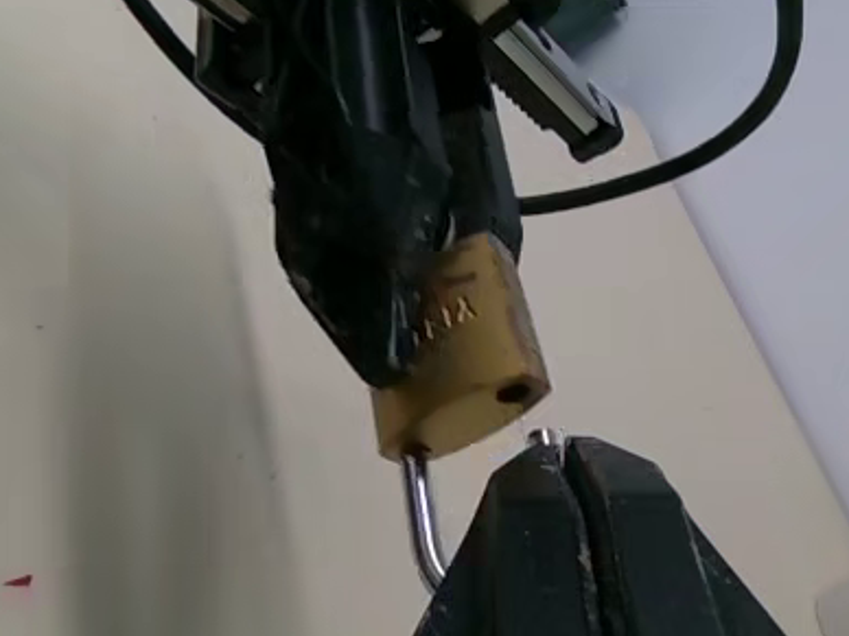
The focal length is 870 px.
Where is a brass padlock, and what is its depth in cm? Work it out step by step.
Location: (475, 379)
Edge pixels: (426, 282), (472, 442)
Size in pixels = sqrt((472 - 426)^2 + (442 - 282)^2) = 166 px
Actual size: about 2.2 cm
Depth = focal length * actual size / size in pixels = 870 * 2.2 / 166 = 11.5 cm
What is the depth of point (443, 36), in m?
0.155
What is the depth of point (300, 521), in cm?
26.6
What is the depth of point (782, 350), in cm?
70.8
